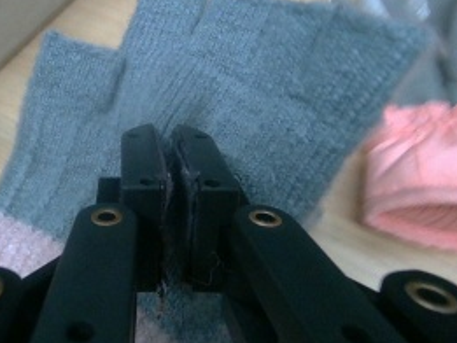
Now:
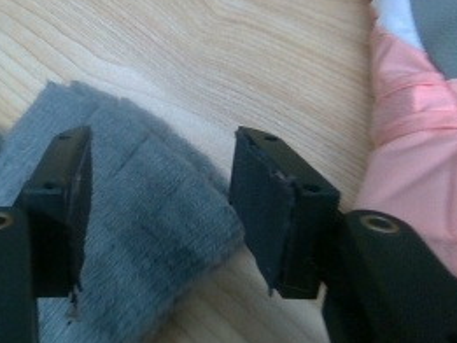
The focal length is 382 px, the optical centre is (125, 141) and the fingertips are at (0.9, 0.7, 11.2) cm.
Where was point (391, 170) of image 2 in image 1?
[381, 160]
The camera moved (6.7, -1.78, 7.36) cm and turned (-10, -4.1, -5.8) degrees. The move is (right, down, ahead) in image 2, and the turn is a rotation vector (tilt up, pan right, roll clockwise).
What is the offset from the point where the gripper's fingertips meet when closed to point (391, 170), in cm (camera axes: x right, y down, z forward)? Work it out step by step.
Same point in image 1: (381, 160)
Lens distortion: small
Without the rotation = (381, 160) rotated by (10, 4.1, 5.8) degrees = (423, 121)
Parallax in y = 121 - 170 = -49 px
Pixels from centre = 121 - 141 = -20 px
Depth = (focal length * move down - pixels from centre * move ahead) / parallax = (382 * (-1.78) - (-20) * 7.36) / (-49) = (-679.96 - (-147.2)) / (-49) = -532.76 / (-49) = 10.9 cm
Right of the camera = (x - centre x) * depth / focal length = (391 - 125) * 10.9 / 382 = 7.6 cm
Down from the camera = (y - centre y) * depth / focal length = (170 - 141) * 10.9 / 382 = 0.8 cm
From the fingertips = (right, down, depth) - fingertips = (7.6, 0.8, 10.9) - (0.9, 0.7, 11.2) = (6.7, 0.1, -0.3) cm
Between the fingers? no
